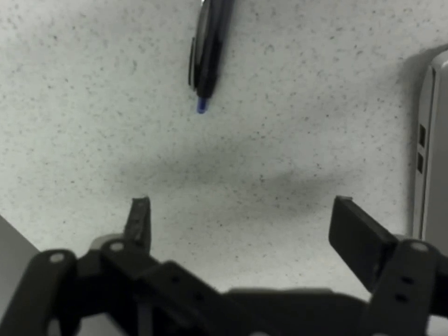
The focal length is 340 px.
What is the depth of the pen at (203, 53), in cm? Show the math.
Physical span ≈ 1.5 cm
Endpoints: (190, 51), (221, 57)
Span in pixels = √((221 − 190)² + (57 − 51)²) = 32 px
Distance = focal length × physical span / span in pixels = 340 × 1.5 / 32 = 15.9 cm
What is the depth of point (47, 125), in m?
0.20
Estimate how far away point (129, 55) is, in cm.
16.9
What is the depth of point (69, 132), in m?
0.20
